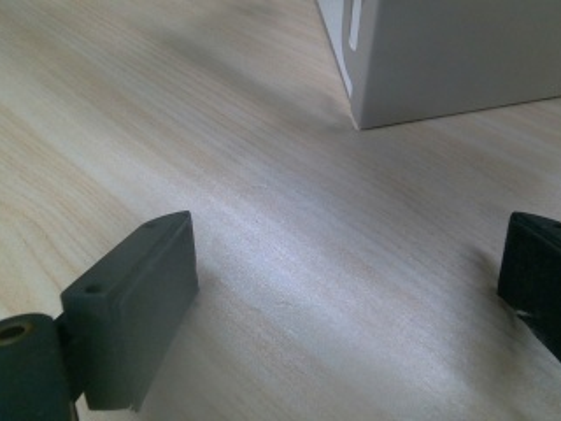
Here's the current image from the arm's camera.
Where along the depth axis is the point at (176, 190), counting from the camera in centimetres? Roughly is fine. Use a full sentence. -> From the lens, the point at (176, 190) is about 12 cm away.
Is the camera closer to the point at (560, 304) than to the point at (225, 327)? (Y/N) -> Y
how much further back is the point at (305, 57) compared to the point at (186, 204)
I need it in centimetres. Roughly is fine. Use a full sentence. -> Relative to the camera, the point at (305, 57) is deeper than the point at (186, 204) by 3 cm.
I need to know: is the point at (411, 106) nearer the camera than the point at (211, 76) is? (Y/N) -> Y
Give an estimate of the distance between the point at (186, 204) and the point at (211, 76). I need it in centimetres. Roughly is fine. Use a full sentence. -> Going straight from the point at (186, 204) to the point at (211, 76) covers 5 cm.
